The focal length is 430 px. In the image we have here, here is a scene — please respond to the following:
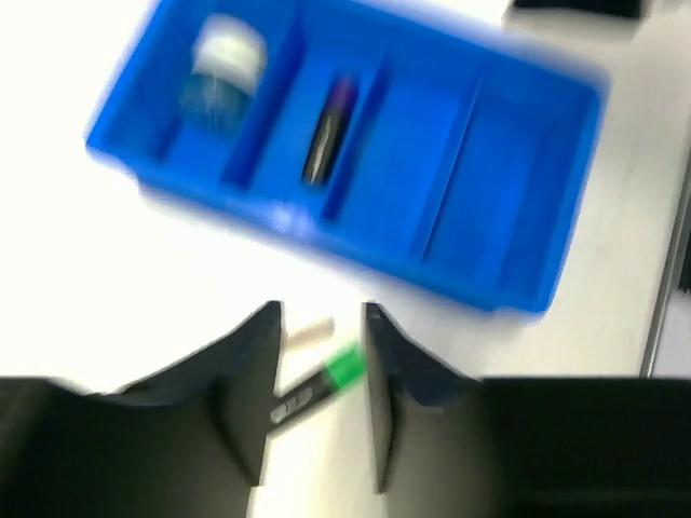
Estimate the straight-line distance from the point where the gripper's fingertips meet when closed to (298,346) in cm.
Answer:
21.8

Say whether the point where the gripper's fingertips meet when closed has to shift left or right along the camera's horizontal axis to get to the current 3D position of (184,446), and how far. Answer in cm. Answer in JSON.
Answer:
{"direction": "left", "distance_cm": 1.7}

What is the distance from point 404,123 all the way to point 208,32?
184mm

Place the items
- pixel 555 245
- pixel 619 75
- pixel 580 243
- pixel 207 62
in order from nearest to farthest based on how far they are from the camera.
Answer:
pixel 555 245, pixel 207 62, pixel 580 243, pixel 619 75

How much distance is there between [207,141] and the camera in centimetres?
38.4

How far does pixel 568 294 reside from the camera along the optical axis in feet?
1.240

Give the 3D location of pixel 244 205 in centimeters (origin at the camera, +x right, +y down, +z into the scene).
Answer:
(-6.4, -4.0, 29.4)

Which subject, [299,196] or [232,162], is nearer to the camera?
[232,162]

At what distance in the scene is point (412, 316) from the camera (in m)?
0.369

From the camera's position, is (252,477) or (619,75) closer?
(252,477)

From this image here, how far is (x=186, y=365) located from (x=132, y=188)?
338 millimetres

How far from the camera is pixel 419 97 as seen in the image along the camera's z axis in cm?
40.0

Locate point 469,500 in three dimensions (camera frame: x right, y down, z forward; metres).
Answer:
(0.014, 0.025, 0.045)

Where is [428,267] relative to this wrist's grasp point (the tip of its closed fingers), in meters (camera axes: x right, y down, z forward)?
(0.068, -0.014, 0.142)

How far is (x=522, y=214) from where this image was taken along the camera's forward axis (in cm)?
37.4

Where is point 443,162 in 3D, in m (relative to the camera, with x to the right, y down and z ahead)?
(0.094, -0.089, 0.374)

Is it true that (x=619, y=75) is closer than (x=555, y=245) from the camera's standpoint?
No

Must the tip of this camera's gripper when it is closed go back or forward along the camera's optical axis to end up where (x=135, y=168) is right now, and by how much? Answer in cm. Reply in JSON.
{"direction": "forward", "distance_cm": 14.9}

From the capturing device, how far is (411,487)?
67 millimetres

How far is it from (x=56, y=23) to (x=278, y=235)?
30.5 centimetres

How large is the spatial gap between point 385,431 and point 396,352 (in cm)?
1.7

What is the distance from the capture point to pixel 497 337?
1.209ft

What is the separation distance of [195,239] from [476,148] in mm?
269

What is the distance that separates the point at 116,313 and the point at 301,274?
161 mm

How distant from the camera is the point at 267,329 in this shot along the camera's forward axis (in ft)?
0.413

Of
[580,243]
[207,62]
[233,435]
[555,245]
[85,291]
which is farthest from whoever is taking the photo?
[580,243]

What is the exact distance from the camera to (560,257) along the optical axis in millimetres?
297
